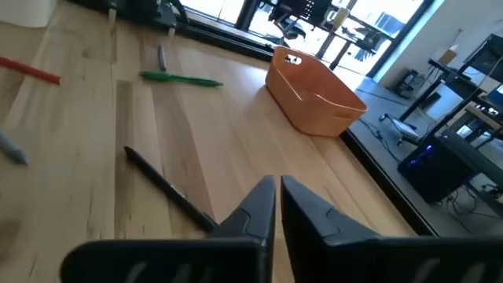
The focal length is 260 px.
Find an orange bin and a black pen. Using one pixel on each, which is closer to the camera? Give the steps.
Orange bin: at (322, 106), depth ≈ 41.5 cm
Black pen: at (203, 220), depth ≈ 23.4 cm
Depths: 23.4 < 41.5
Closer to the camera: black pen
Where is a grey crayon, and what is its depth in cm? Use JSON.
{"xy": [11, 149], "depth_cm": 20.4}
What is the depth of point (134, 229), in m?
0.21
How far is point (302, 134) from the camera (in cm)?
45.9
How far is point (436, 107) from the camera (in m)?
3.83
